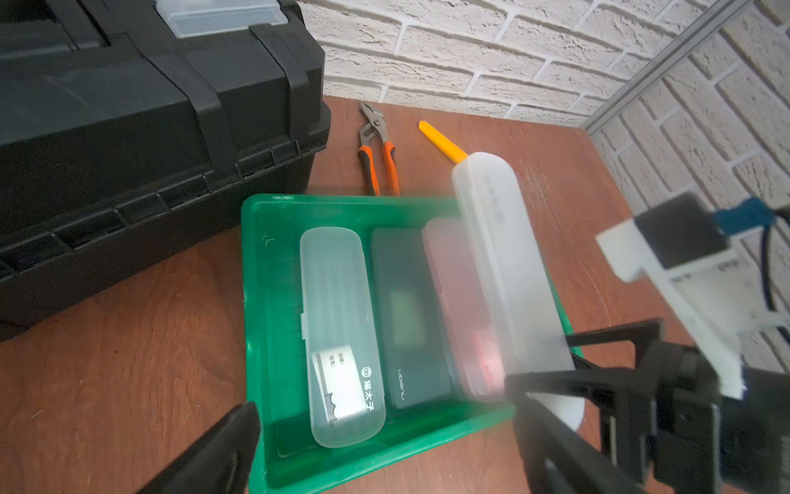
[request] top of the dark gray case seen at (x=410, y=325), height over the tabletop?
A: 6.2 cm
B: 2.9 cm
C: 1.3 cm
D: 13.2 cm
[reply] B
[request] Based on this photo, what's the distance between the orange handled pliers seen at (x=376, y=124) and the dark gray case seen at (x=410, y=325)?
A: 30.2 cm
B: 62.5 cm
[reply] A
